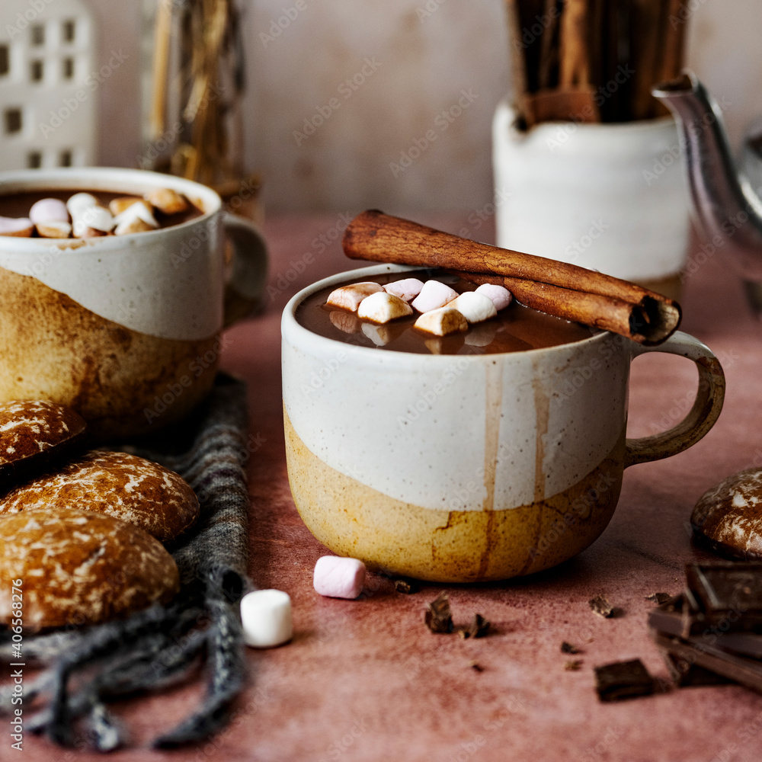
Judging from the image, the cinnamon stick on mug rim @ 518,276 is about 92 mm long.
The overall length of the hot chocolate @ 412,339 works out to 76 mm.
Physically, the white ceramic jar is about 80 mm in length.
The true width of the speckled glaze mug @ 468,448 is 106 mm.
